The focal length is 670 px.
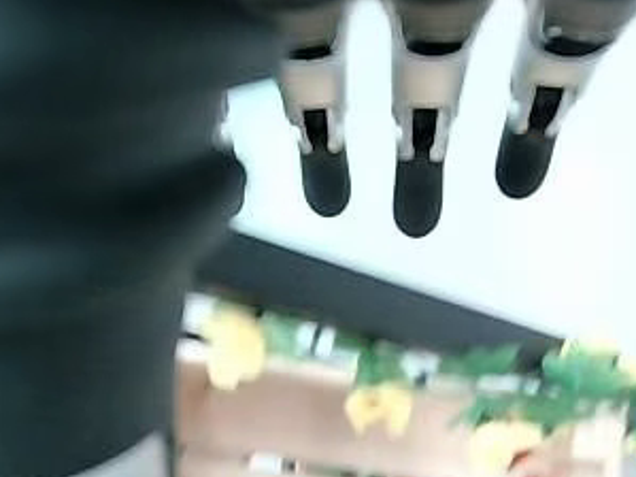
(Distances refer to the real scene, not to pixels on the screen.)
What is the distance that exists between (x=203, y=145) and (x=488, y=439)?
31.5 centimetres

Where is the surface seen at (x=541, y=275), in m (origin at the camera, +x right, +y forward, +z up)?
(0.338, 1.024, -0.058)

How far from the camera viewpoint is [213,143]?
0.223 ft

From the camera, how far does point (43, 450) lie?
6.8 cm

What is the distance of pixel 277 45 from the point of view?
2.72 inches

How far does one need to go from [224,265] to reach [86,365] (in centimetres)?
22.9

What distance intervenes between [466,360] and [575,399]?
0.084 m

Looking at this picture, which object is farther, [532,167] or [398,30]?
[532,167]

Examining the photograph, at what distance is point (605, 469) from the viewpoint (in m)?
0.395

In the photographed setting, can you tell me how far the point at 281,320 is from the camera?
12.55 inches

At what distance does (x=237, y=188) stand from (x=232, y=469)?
0.509 metres

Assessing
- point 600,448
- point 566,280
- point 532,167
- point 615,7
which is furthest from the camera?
point 566,280

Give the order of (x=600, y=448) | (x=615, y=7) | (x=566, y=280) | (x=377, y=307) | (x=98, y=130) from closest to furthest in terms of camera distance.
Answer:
(x=98, y=130)
(x=615, y=7)
(x=377, y=307)
(x=600, y=448)
(x=566, y=280)

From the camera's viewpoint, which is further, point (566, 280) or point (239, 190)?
point (566, 280)

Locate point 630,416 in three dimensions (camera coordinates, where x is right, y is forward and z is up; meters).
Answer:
(0.197, 0.408, -0.111)

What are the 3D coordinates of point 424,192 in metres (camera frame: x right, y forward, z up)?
(0.028, 0.184, 0.012)

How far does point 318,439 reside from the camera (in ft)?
1.773

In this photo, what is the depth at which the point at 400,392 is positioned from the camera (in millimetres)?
320

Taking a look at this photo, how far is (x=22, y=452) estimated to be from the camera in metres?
0.067

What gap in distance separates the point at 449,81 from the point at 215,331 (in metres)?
0.188

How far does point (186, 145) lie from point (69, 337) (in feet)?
0.068

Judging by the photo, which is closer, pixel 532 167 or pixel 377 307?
pixel 532 167

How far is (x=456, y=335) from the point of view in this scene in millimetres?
365
